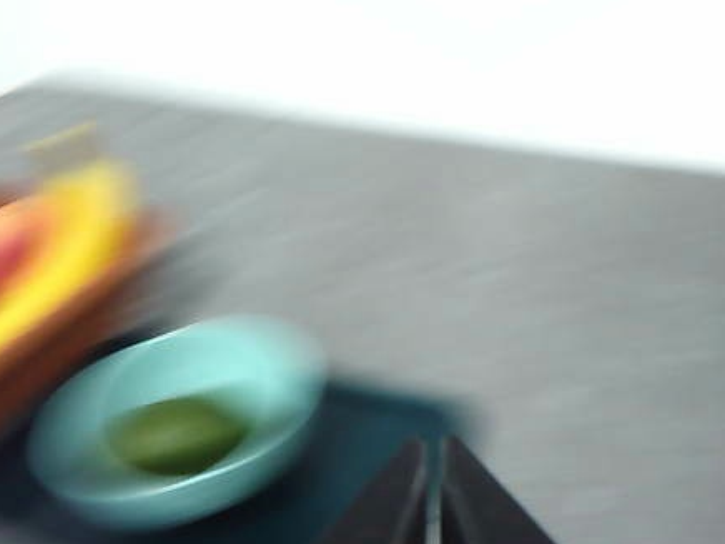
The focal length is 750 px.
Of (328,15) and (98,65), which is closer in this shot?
(328,15)

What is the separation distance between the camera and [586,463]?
0.41 metres

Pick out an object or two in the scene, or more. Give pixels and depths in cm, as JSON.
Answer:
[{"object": "avocado", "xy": [178, 433], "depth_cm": 39.3}]

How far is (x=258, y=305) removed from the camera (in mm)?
567

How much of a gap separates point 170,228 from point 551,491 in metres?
0.41

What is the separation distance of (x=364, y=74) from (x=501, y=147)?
167 mm

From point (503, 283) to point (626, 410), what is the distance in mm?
148

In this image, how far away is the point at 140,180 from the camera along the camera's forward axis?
744mm

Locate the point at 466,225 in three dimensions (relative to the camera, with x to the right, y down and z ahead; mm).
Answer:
(88, -40, 631)

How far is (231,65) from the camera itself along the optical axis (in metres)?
0.86

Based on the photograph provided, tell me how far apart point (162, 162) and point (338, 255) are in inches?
10.17

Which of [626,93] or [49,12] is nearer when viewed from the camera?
[626,93]

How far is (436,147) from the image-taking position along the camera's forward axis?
74.9 cm

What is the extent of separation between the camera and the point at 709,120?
2.150 feet

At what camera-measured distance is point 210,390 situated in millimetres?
460

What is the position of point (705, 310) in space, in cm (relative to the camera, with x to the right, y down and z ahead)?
(24.2, 2.7, 51.2)

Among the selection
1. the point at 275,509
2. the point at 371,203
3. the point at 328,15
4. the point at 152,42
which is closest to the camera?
the point at 275,509

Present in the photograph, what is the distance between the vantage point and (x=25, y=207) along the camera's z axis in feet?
1.83
